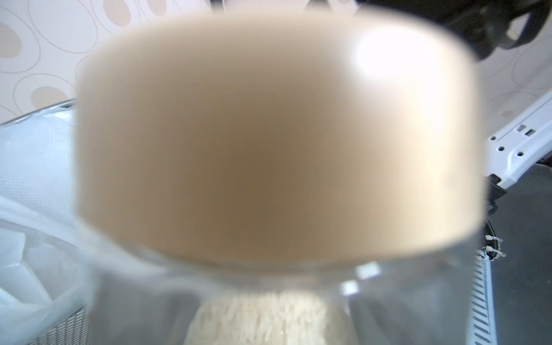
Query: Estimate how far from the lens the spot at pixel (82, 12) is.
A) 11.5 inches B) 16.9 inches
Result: B)
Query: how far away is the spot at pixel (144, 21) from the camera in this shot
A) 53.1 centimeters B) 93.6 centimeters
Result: A)
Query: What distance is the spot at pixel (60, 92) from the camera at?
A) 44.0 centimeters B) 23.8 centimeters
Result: A)
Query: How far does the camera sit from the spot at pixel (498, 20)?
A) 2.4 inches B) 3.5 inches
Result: B)
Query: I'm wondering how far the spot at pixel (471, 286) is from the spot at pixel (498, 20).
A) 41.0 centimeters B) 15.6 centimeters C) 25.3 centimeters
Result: A)
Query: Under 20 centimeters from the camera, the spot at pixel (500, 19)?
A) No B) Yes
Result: B)
